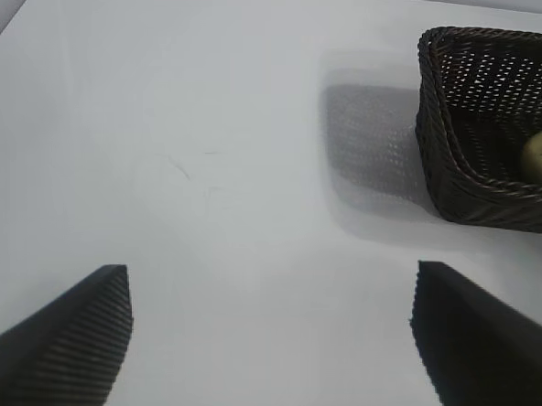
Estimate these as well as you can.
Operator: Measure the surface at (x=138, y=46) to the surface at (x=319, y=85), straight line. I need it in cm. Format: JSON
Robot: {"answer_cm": 21.3}
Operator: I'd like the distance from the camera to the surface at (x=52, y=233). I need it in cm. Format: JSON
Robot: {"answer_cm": 38.3}
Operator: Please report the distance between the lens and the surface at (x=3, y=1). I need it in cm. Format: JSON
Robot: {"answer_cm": 56.5}
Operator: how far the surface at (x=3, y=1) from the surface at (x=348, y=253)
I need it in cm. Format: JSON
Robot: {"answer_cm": 50.6}
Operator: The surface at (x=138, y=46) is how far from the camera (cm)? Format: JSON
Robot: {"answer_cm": 54.0}
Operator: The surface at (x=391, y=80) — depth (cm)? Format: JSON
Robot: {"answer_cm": 55.3}
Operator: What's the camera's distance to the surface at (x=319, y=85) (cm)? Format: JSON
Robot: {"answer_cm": 53.4}
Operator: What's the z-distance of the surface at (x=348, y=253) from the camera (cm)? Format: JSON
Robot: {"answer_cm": 40.2}
